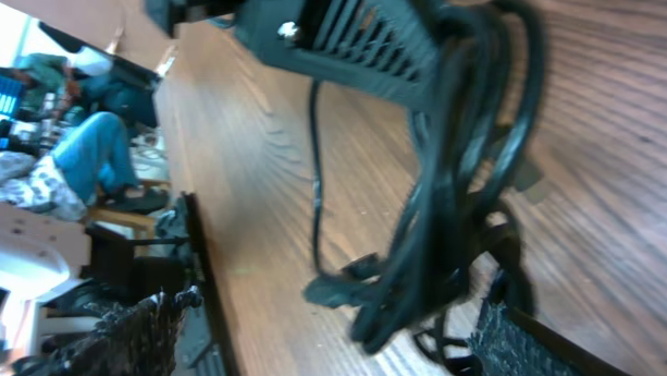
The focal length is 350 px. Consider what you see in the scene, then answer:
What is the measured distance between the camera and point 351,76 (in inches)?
5.16

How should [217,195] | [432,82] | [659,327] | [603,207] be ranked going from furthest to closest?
[217,195] → [603,207] → [659,327] → [432,82]

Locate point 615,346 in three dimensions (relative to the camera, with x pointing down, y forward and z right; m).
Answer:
(0.082, 0.182, 0.146)

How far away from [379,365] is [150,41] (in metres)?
0.814

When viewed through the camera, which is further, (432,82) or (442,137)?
(432,82)

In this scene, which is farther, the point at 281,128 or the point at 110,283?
the point at 281,128

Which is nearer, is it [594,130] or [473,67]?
[473,67]

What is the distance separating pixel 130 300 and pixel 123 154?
1793 mm

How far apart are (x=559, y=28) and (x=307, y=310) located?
303 millimetres

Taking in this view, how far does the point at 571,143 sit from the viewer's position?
215 millimetres

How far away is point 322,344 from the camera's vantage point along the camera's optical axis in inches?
12.42

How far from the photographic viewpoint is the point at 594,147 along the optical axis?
0.207m

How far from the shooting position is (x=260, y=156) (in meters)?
0.453

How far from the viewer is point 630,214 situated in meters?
0.189

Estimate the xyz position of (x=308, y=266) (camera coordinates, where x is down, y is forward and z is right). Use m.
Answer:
(0.077, 0.349, -0.025)

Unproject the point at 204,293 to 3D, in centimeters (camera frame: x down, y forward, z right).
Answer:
(13.2, 44.2, -16.2)

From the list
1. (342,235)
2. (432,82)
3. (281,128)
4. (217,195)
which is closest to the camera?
(432,82)

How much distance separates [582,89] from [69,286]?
45.0 centimetres

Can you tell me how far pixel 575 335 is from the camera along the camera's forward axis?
0.194m

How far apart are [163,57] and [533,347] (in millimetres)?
918

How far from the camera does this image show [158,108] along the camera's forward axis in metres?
0.797

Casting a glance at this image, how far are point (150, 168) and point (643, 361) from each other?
3126 millimetres

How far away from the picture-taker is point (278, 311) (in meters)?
0.367
